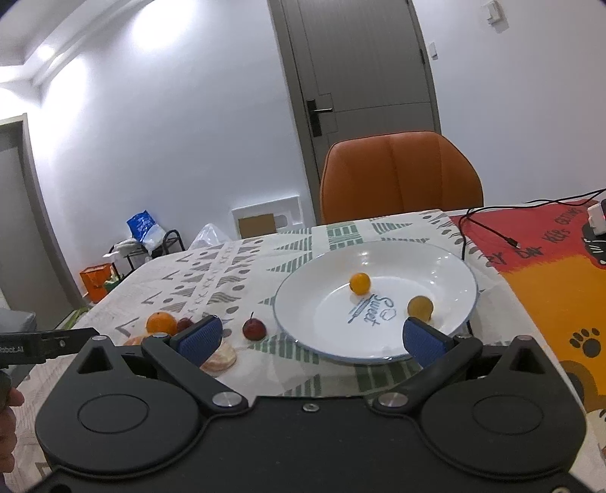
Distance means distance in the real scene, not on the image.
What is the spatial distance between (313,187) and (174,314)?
1.48 metres

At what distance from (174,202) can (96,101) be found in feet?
3.81

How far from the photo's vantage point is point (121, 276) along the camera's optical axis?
6.344 feet

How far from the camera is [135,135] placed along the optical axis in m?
1.64

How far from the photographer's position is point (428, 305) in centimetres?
24.8

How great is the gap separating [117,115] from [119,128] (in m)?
0.10

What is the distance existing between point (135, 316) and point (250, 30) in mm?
1779

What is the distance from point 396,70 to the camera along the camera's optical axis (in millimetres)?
1406

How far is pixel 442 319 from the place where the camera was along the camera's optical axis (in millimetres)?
237

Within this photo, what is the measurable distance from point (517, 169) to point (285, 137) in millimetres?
1287

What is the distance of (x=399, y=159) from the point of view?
0.77 m

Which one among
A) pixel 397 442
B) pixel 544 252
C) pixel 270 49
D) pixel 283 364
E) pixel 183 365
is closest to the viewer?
pixel 397 442

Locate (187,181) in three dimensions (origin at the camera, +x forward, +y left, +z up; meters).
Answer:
(1.771, 0.849, 0.471)

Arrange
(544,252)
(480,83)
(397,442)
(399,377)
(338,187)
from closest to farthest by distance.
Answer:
(397,442)
(399,377)
(544,252)
(338,187)
(480,83)

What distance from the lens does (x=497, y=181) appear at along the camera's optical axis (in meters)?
1.03

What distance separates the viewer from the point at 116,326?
349 millimetres

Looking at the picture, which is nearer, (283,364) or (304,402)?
(304,402)

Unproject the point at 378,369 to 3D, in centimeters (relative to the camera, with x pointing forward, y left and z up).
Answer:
(22.3, -5.8, -10.2)

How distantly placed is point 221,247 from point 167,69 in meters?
1.69

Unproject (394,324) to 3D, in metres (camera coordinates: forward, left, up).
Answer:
(0.263, -0.081, -0.073)

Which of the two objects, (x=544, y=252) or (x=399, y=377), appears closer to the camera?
(x=399, y=377)

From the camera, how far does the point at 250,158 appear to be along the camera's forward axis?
1.69 m

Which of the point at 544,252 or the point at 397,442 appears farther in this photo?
the point at 544,252
